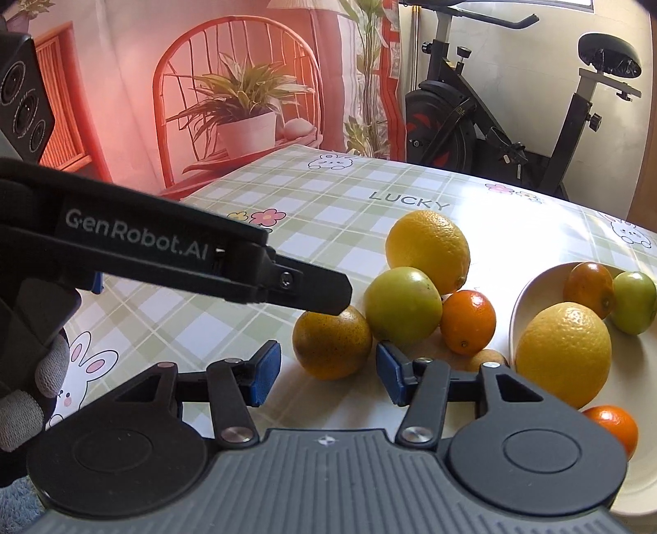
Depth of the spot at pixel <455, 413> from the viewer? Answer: ~12.8 cm
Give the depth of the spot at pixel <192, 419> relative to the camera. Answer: ~14.6 cm
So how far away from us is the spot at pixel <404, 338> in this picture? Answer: ~15.5 cm
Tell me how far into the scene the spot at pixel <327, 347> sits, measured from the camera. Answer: ~14.3 cm
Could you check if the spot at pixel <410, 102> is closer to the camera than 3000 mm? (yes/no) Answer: Yes
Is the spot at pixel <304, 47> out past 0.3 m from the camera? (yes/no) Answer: Yes
